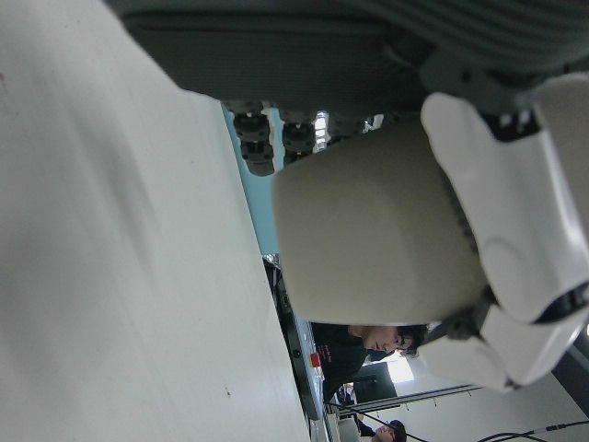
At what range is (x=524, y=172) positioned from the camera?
0.07 meters

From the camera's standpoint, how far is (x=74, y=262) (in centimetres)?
18.9

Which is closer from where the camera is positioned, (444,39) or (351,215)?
(444,39)

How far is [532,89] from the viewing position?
0.07 metres

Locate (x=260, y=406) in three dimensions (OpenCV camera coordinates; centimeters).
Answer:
(-3.9, 20.5, 46.7)

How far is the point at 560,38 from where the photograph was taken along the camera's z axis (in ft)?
0.20

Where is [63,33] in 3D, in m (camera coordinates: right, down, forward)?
(-0.119, -0.095, 0.217)

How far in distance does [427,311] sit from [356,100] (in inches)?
2.19

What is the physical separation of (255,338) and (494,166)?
466 mm

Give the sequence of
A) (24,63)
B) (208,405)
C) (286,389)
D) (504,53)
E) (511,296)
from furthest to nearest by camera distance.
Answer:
(286,389), (208,405), (24,63), (511,296), (504,53)

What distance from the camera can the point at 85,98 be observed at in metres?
0.23

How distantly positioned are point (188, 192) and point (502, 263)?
317mm

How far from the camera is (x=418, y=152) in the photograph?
10.5 centimetres

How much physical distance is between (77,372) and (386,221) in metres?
0.15

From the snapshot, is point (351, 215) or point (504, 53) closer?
point (504, 53)

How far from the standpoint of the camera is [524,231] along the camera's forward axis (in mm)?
76

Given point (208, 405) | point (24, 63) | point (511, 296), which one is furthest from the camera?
point (208, 405)

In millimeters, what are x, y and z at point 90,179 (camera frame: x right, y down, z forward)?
(-104, -20, 215)

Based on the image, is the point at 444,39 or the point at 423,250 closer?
the point at 444,39

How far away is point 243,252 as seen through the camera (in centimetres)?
53.9

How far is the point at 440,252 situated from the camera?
0.334 feet

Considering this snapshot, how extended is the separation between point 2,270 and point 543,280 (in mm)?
163

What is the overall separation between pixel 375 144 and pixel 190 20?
2.22 inches
